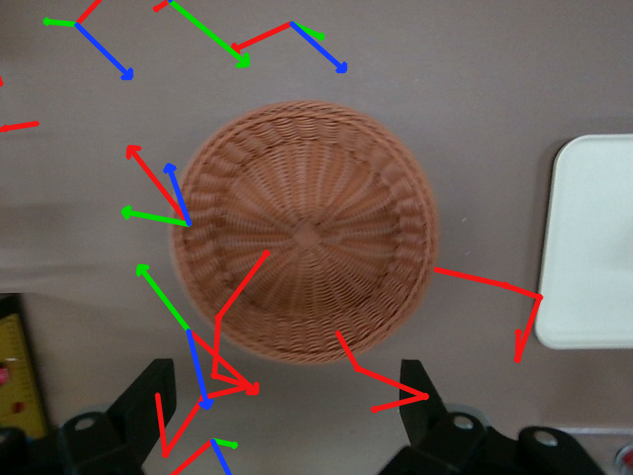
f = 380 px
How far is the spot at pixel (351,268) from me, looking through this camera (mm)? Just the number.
471
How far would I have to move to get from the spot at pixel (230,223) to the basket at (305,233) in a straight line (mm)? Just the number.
90
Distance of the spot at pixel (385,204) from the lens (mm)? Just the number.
450
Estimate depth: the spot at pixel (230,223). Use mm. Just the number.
462
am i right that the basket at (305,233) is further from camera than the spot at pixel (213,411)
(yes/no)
No.
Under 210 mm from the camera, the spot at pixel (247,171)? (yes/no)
No.
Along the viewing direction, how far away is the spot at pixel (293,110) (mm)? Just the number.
391
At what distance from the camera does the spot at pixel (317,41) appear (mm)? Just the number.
426
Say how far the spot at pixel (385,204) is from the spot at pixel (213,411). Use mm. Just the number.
371
